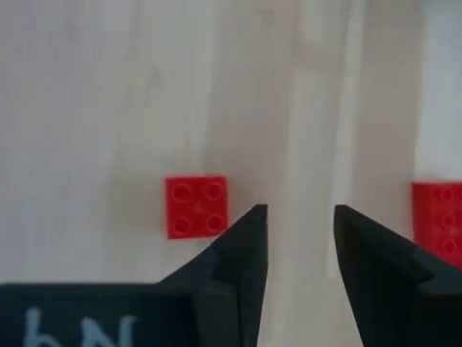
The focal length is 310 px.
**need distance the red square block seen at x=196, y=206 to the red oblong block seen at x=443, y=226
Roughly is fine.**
15 centimeters

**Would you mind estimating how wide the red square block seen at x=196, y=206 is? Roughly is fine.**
3 centimeters

